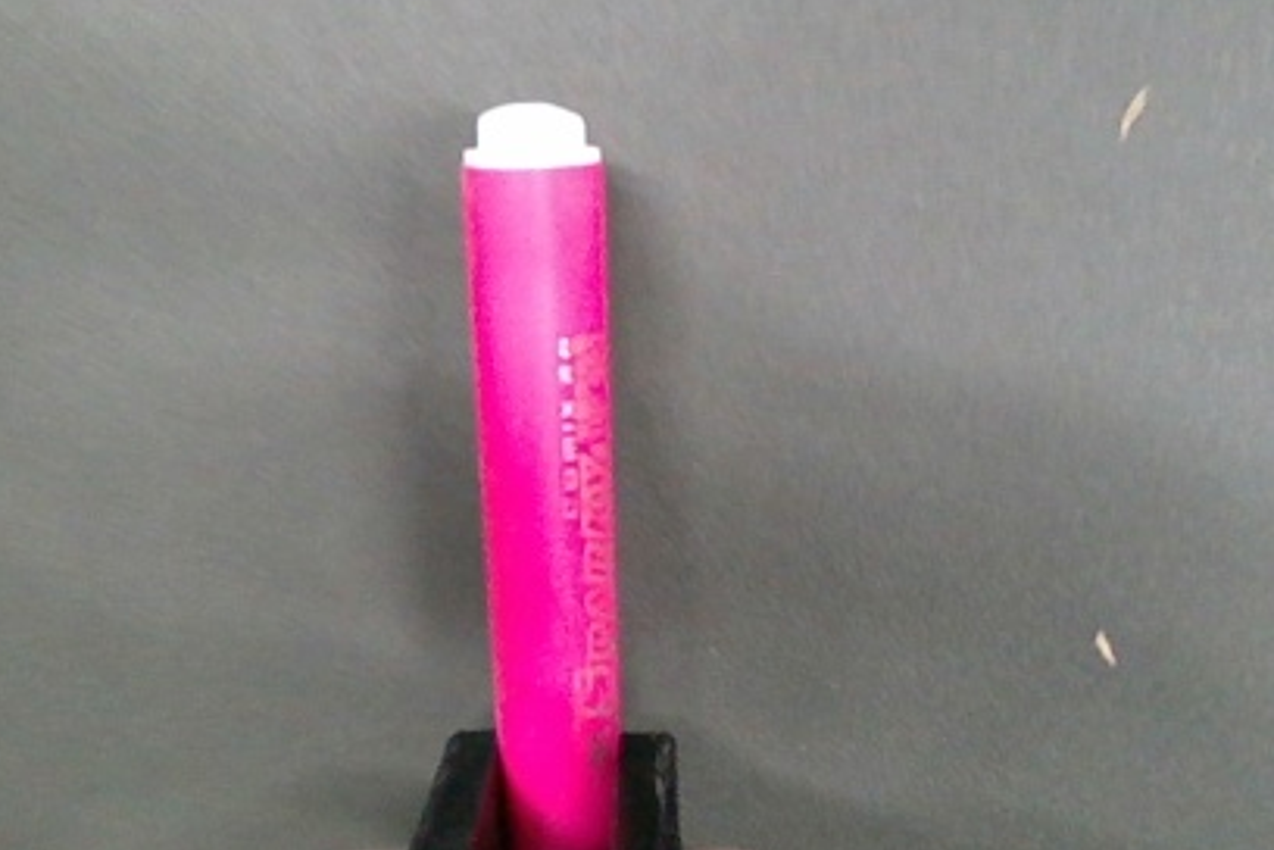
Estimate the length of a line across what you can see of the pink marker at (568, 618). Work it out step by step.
True span ≈ 1.4 cm
Edge pixels: (491, 621), (616, 617)
Span in pixels = √((616 − 491)² + (621 − 617)²) = 125 px
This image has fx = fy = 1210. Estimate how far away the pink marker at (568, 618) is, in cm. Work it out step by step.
Distance = focal length × true span / span in pixels = 1210 × 1.4 / 125 = 13.6 cm
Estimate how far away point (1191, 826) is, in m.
0.175
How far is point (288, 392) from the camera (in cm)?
16.3
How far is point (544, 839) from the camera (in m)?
0.143
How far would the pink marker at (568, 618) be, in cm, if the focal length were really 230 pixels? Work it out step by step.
Distance = focal length × true span / span in pixels = 230 × 1.4 / 125 = 2.6 cm
